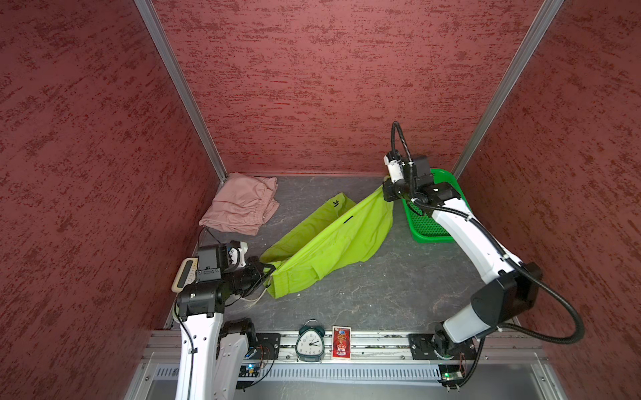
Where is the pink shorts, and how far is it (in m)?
(244, 202), 1.086 m
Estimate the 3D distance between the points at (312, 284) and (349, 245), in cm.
19.5
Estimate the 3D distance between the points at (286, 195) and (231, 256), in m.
0.541
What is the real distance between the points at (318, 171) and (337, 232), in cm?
55.8
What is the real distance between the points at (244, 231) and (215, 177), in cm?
39.1
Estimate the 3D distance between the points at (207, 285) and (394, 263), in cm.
68.6
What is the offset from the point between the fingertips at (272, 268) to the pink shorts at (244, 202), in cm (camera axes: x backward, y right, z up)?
-36.4, -21.1, 19.1
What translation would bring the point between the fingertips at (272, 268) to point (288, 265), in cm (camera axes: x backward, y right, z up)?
1.6, 4.9, 1.2
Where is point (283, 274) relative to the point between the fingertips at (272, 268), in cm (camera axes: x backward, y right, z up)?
-6.6, 1.9, -4.0
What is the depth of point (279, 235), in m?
1.024
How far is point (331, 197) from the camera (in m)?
1.126
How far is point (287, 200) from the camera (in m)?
1.132
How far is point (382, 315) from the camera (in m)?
0.820
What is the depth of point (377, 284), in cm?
88.5
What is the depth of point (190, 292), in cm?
47.4
